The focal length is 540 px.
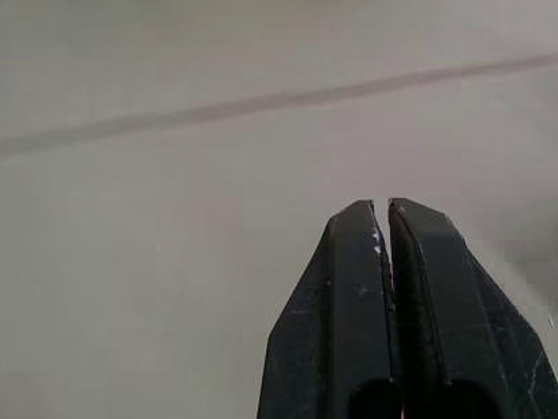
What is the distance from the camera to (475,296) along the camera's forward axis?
67 millimetres

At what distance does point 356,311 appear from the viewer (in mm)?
67

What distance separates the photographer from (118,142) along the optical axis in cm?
26.0

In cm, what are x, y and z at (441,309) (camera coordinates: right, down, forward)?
(2.0, 1.2, 6.5)

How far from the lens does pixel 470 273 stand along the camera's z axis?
0.071 m

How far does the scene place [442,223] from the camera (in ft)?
0.264

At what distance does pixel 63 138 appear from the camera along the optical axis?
0.842 ft

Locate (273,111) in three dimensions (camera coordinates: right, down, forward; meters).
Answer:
(-0.003, -0.055, 0.298)

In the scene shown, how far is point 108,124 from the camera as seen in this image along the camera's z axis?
0.269 meters

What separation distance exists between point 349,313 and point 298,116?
0.241 meters

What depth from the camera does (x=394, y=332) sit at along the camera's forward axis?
66 mm

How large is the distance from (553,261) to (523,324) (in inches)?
8.32

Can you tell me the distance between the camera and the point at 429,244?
2.94 inches

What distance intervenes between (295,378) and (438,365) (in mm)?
17

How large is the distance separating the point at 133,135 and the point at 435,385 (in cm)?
23.0

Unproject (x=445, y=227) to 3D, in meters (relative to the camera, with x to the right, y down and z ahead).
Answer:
(0.025, 0.003, 0.079)
